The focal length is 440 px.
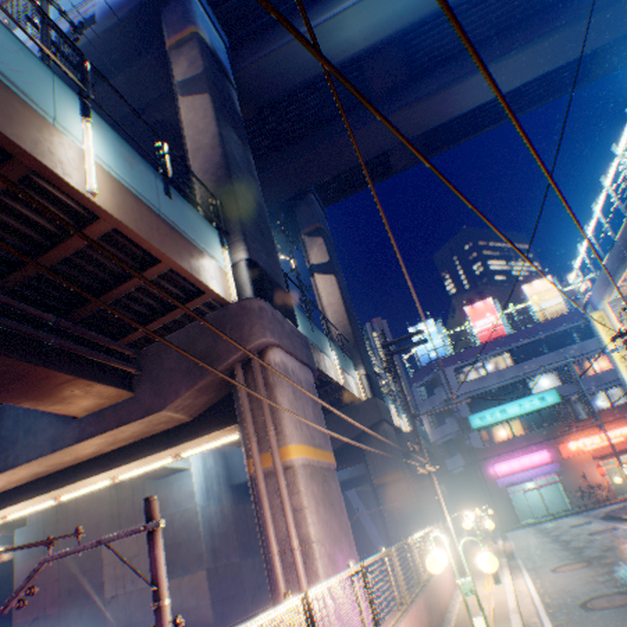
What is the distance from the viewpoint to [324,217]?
33.8 m

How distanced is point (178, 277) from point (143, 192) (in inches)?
85.0

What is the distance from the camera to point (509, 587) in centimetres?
1297

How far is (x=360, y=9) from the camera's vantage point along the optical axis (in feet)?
72.0

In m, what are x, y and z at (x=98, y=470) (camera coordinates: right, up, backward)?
(-6.79, -5.00, -13.80)

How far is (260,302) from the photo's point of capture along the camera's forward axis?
41.1 feet

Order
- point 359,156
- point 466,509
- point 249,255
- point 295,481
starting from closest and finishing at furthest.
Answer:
1. point 359,156
2. point 295,481
3. point 249,255
4. point 466,509

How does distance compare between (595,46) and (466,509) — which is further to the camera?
(466,509)

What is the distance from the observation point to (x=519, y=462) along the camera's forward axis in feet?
121

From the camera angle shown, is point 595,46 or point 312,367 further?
point 595,46

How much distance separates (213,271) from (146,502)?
23.5 feet

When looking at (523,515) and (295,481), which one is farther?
(523,515)

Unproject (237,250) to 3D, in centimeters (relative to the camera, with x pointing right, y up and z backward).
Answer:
(-231, 184, -1384)

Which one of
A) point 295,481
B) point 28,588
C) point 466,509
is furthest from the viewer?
point 466,509

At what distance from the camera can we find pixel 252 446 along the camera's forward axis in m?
11.0

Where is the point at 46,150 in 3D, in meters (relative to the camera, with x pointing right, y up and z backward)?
(-4.42, 2.66, -7.80)

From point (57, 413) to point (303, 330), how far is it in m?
9.28

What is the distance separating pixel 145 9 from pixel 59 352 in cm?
1624

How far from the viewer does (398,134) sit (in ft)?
10.5

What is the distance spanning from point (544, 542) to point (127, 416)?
21.7m

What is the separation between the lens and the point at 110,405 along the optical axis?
12.7 m

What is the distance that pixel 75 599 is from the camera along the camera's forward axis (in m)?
22.1

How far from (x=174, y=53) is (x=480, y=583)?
75.8 feet
